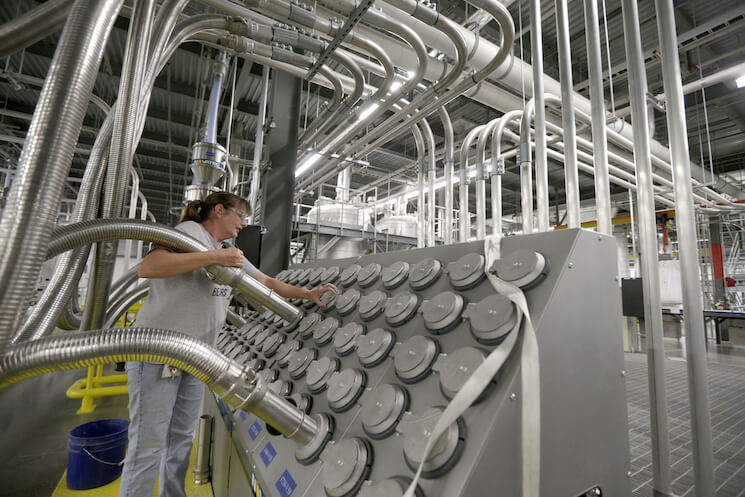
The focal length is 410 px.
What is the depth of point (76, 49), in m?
0.76
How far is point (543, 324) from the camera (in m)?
0.91
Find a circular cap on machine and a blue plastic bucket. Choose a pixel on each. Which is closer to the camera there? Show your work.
Circular cap on machine: at (421, 438), depth ≈ 86.1 cm
Blue plastic bucket: at (96, 453), depth ≈ 197.5 cm
Depths: 86.1 < 197.5
Closer: circular cap on machine
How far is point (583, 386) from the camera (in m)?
0.97
